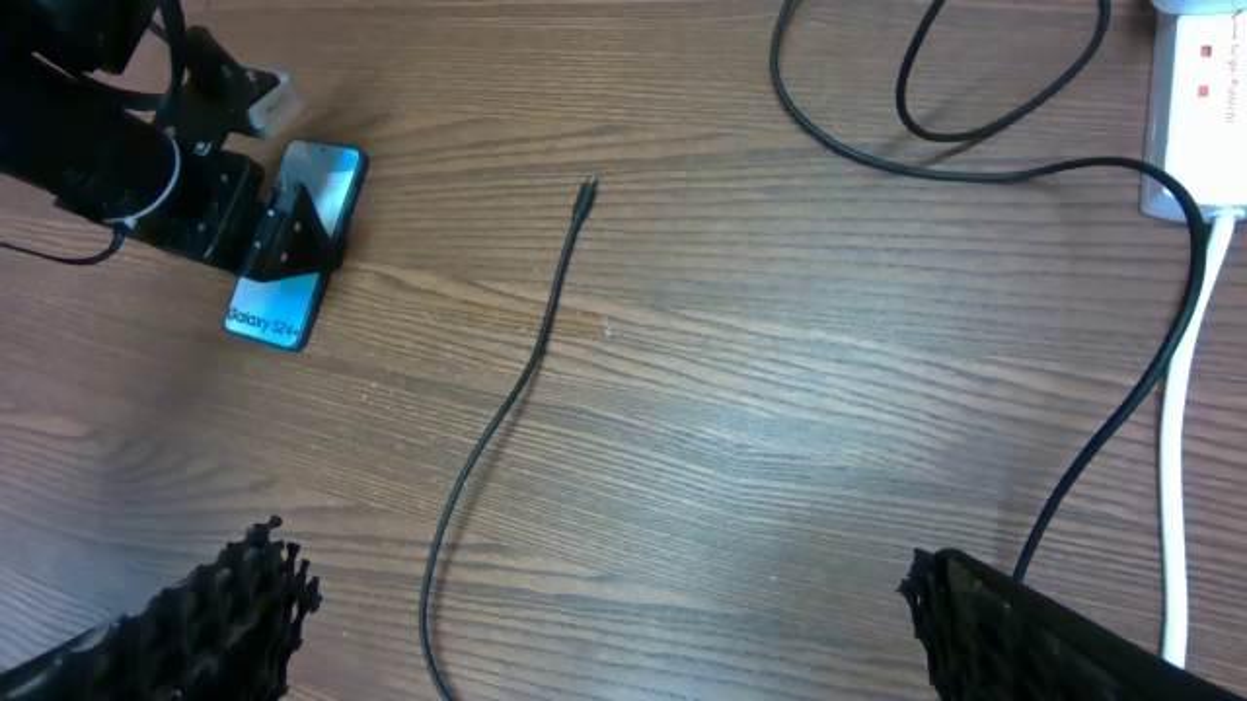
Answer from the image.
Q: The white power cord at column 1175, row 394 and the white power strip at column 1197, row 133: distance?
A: ~5.2 in
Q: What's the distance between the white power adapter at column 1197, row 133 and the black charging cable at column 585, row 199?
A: ~13.0 in
